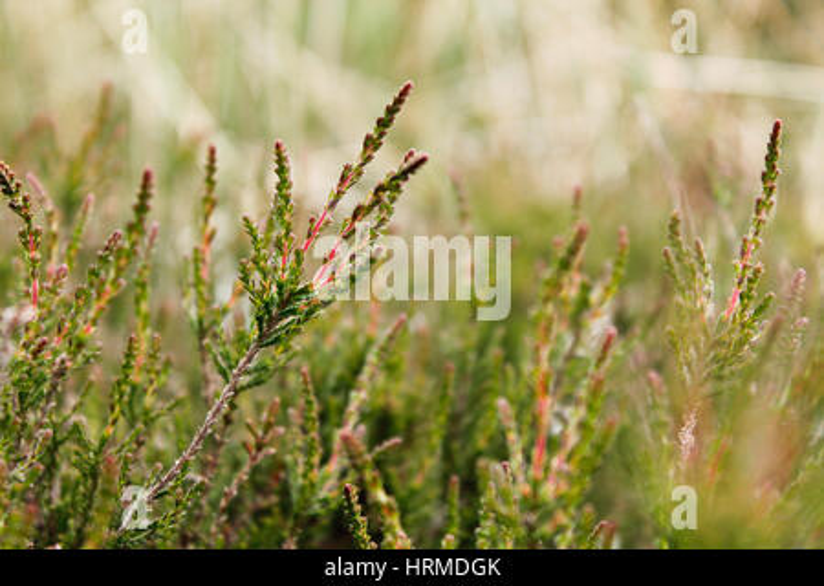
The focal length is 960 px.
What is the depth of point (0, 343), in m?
0.244
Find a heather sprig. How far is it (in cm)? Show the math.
Location: (288, 282)
Edges: (152, 499), (409, 85)
Apparent size = √((409 - 152)² + (499 - 85)²) = 487 px
Real size ≈ 11.5 cm
Depth = focal length × real size / apparent size = 960 × 11.5 / 487 = 22.7 cm
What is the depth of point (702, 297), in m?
0.241
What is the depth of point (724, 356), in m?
0.238
